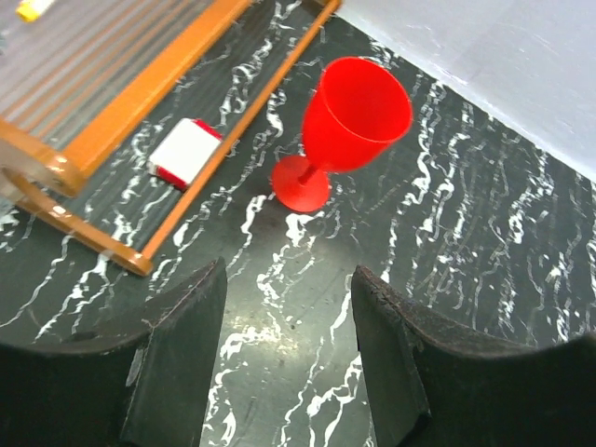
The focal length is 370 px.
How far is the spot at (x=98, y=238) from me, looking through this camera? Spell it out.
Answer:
Thirty-two centimetres
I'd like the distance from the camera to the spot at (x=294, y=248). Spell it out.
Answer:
Forty-two centimetres
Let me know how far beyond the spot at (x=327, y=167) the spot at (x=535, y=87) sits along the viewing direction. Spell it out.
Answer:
Twenty-one centimetres
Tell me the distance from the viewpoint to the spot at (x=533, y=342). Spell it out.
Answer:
Forty-nine centimetres
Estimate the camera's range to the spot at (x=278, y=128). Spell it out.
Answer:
Forty-six centimetres
